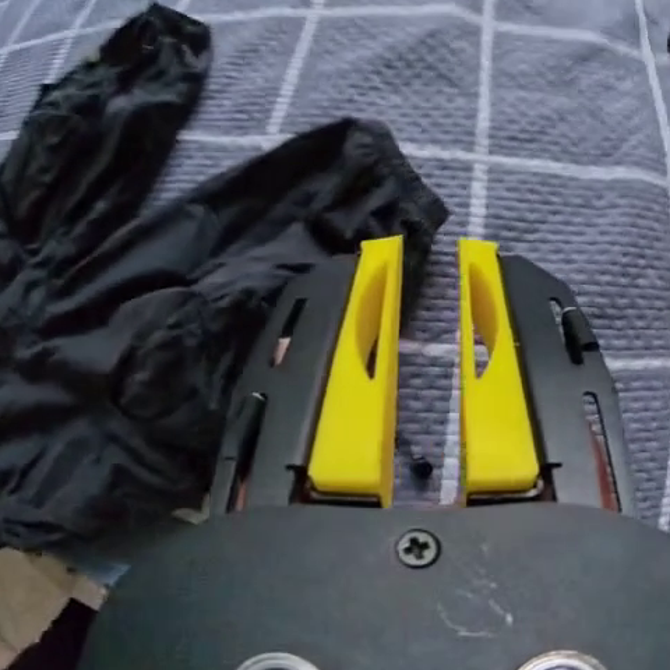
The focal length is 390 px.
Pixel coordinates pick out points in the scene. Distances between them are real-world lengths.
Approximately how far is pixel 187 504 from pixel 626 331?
38.5 cm

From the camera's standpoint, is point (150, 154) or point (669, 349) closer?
point (669, 349)

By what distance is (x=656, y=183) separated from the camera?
250 mm

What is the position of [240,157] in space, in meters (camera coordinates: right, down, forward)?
(-0.096, -0.160, 0.344)

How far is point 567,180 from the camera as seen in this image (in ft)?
0.904

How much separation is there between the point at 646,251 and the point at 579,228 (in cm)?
6.7

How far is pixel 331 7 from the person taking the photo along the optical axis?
33.4 cm

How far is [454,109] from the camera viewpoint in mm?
298

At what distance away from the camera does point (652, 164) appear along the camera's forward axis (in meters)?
0.251

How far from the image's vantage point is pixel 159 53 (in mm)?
338

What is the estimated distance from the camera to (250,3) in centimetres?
35.9

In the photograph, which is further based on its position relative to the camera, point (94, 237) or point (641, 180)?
point (94, 237)

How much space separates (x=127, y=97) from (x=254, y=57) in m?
0.141

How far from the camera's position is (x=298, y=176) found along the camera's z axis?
30.6 cm

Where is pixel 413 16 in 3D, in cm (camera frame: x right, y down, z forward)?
(6.3, -32.6, 30.8)

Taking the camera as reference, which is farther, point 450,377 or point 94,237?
point 94,237

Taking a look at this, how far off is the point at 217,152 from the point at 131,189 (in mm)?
90

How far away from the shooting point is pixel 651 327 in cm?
25.5

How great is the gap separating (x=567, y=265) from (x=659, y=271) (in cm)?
9.1

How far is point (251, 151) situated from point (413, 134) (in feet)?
0.503

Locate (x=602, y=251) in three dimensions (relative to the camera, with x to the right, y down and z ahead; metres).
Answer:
(0.217, -0.061, 0.262)
